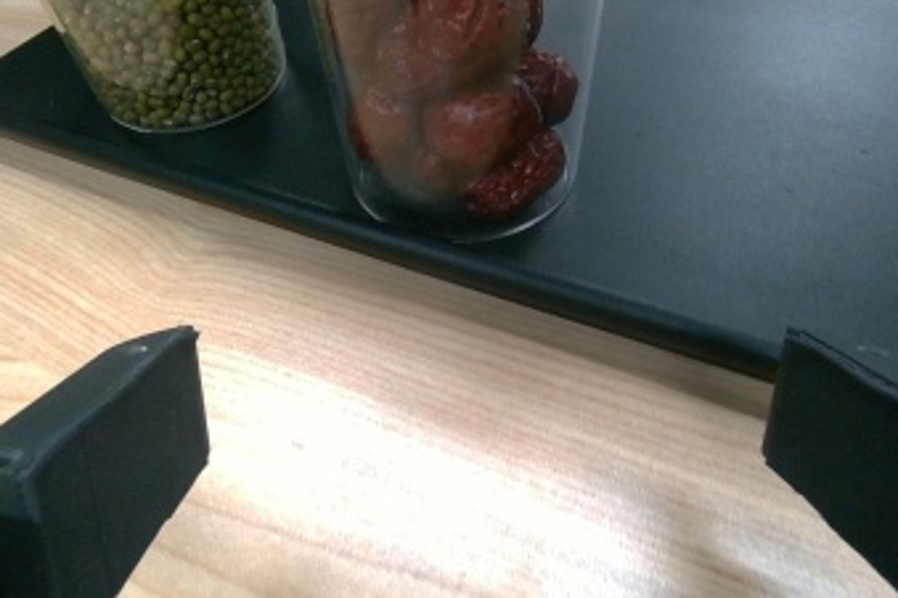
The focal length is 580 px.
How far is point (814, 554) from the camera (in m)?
0.106
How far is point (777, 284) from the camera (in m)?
0.136
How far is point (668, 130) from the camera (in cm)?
17.1
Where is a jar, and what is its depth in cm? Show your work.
Pixel: (178, 48)
Edge pixels: (78, 60), (284, 60)
Size in the image = 284 - 78 = 206 px
Actual size ≈ 6.1 cm
Depth = focal length × actual size / size in the image = 580 × 6.1 / 206 = 17.2 cm
